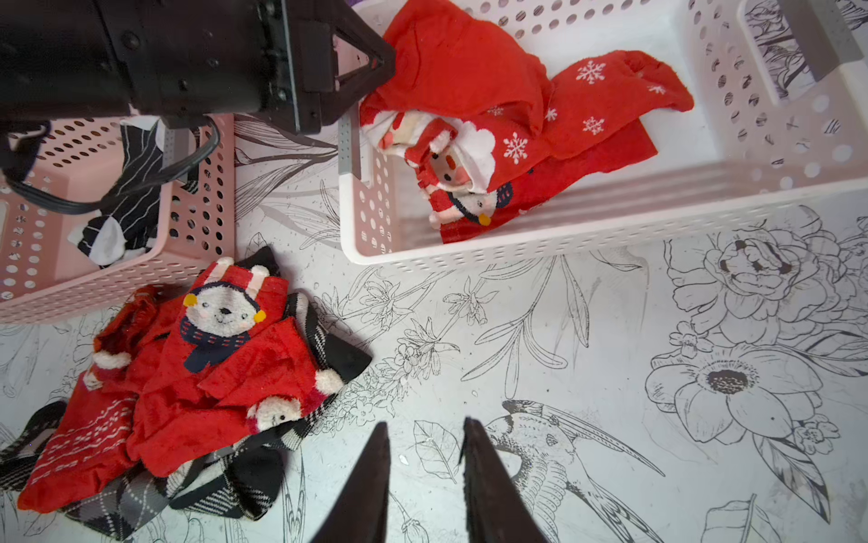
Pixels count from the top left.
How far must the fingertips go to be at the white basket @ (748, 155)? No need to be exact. 11 inches away.
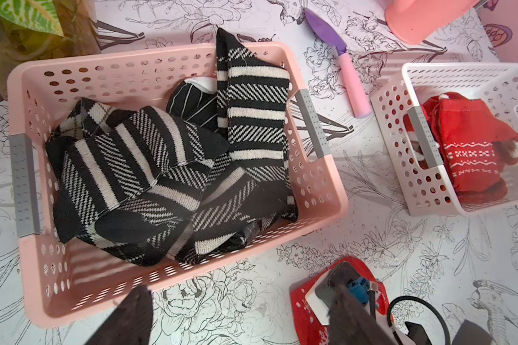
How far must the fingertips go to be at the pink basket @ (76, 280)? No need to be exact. 10 inches away.
